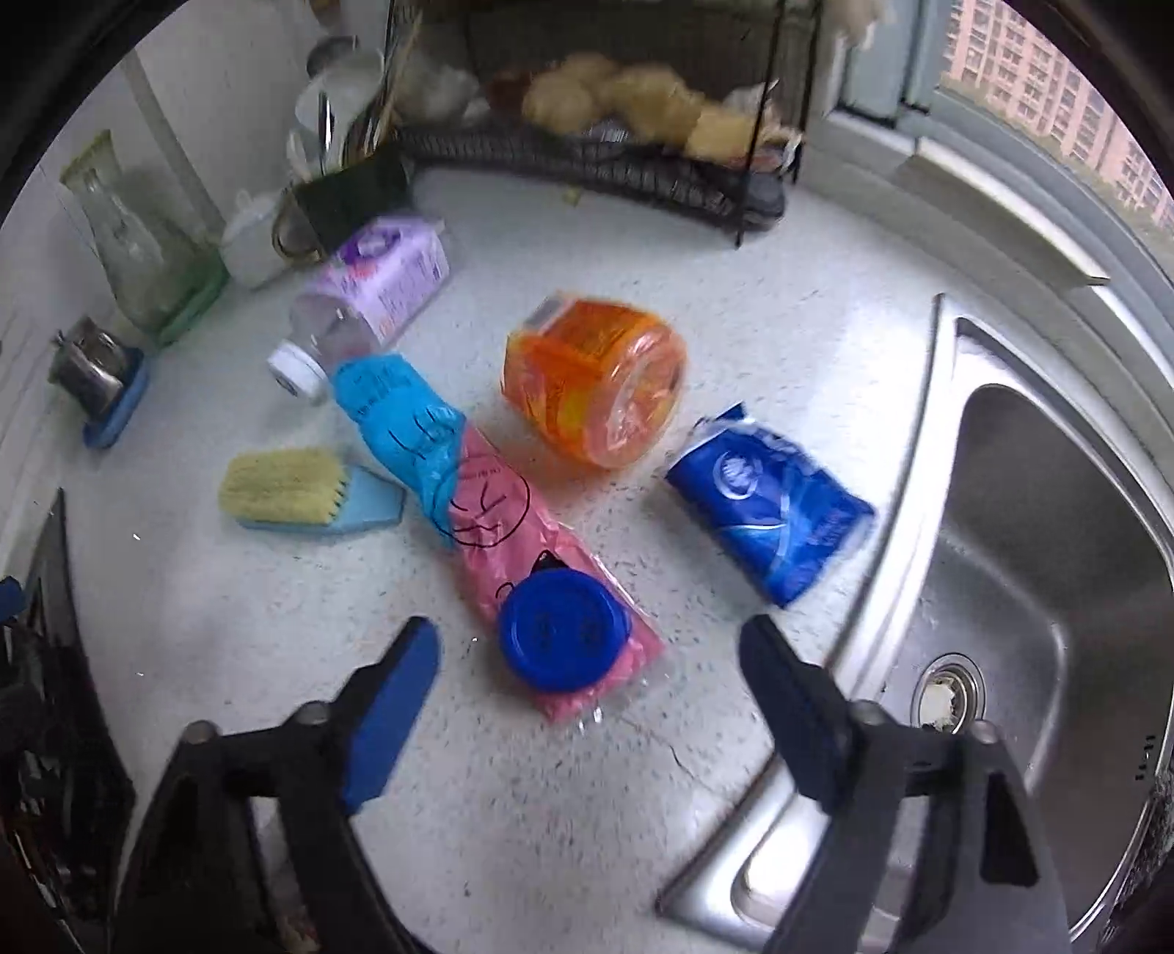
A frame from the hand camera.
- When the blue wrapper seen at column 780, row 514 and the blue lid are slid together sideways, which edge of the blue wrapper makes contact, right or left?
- Left
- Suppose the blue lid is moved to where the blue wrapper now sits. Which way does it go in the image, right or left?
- Right
